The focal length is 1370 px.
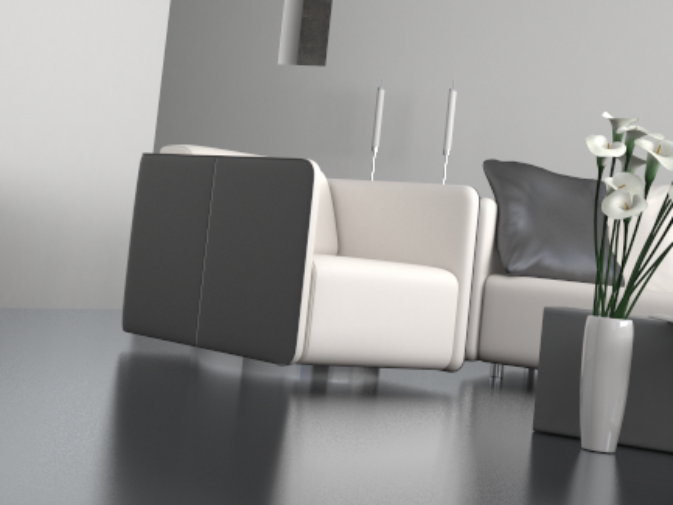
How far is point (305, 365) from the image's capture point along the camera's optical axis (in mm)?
4290

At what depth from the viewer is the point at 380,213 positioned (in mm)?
4785

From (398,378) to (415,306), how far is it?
0.40 m

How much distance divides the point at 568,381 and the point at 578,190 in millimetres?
2021

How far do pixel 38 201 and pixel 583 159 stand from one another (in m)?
3.08

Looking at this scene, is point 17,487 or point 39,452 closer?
point 17,487

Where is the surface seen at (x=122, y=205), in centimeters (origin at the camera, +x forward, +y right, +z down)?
(665, -105, -23)

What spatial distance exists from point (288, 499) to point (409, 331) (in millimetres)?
2182

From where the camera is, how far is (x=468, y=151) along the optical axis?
7.75 meters

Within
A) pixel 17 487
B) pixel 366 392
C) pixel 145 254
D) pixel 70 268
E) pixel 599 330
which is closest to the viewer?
pixel 17 487

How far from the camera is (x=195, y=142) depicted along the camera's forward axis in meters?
8.37

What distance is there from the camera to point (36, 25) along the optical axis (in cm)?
581

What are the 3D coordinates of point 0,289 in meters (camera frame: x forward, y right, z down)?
(5.78, -1.43, 0.16)

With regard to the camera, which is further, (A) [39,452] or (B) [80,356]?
(B) [80,356]

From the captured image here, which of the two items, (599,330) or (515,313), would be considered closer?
(599,330)

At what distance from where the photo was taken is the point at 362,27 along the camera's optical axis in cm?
801

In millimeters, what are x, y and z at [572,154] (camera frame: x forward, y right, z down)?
(7539, 1269, -536)

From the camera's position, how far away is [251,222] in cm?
419

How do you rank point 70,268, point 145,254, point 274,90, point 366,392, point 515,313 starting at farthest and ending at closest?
point 274,90, point 70,268, point 515,313, point 145,254, point 366,392

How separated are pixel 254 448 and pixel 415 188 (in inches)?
83.8

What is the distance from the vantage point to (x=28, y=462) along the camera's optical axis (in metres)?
2.22

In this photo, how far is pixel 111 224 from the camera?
6.57 m

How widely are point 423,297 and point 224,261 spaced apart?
639 mm
